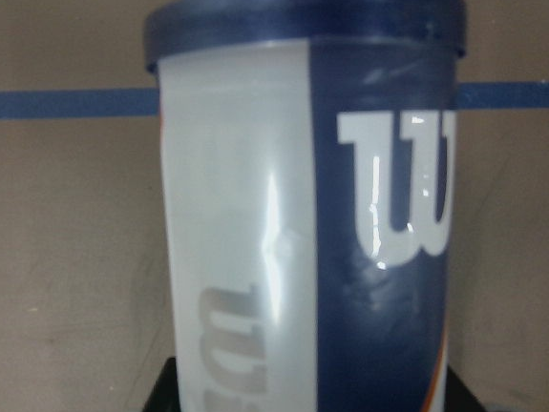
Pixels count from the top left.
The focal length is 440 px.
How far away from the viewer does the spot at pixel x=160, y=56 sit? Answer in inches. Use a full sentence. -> The spot at pixel x=160, y=56 has a depth from the camera of 3.7 in.
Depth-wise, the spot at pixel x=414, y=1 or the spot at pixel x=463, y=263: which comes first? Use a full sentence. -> Comparing how far the spot at pixel x=414, y=1 and the spot at pixel x=463, y=263 are from the camera, the nearer is the spot at pixel x=414, y=1.
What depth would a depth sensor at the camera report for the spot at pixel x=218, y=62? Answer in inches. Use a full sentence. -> Seen from the camera, the spot at pixel x=218, y=62 lies at a depth of 3.4 in.
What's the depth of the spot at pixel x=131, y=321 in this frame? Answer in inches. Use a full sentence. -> In this image, the depth of the spot at pixel x=131, y=321 is roughly 6.7 in.
